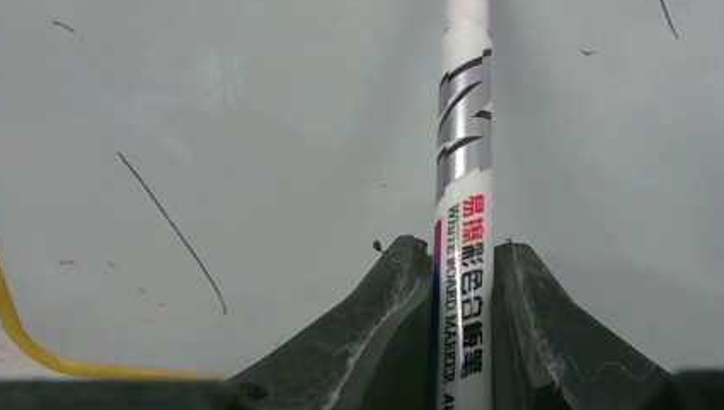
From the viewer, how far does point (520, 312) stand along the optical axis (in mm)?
98

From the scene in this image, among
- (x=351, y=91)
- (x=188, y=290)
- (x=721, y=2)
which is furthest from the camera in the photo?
(x=188, y=290)

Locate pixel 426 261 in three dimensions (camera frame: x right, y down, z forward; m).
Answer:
(0.011, 0.009, 0.124)

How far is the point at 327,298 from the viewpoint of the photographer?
0.697 ft

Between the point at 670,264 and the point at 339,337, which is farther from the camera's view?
the point at 670,264

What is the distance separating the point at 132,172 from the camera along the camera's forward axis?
20.3cm

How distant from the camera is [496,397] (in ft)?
0.344

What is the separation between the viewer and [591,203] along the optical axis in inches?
6.98

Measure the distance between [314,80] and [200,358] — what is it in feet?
0.338

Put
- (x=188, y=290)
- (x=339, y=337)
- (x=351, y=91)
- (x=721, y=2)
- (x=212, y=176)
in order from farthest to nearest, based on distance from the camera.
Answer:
(x=188, y=290), (x=212, y=176), (x=351, y=91), (x=721, y=2), (x=339, y=337)

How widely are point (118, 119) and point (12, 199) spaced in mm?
44

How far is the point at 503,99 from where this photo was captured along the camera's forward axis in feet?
0.550

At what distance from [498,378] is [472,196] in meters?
0.033

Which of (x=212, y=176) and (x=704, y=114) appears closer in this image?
(x=704, y=114)

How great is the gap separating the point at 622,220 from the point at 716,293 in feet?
0.115

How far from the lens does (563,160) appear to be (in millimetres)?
173

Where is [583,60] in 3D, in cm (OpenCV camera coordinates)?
(4.9, -3.2, 15.8)

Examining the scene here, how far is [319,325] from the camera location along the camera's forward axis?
0.097 m

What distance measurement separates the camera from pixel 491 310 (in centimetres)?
11.5

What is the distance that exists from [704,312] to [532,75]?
8.4 cm

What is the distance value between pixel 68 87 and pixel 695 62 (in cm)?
15.0

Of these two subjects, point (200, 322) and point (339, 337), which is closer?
point (339, 337)

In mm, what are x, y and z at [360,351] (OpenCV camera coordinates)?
(0, 17, 87)
